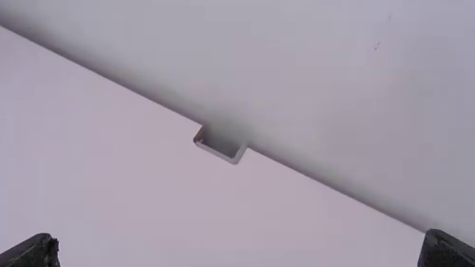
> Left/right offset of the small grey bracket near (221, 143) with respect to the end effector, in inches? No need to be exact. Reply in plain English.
The off-center distance of the small grey bracket near (221, 143) from the gripper centerline is 1 in to the left.
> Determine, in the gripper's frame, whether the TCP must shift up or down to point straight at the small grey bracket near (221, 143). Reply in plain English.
For pointing at the small grey bracket near (221, 143), the required vertical shift in gripper coordinates is down.
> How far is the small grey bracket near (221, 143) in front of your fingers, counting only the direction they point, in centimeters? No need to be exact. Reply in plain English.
The fingertips would draw even with the small grey bracket near (221, 143) after a forward move of 37 cm.
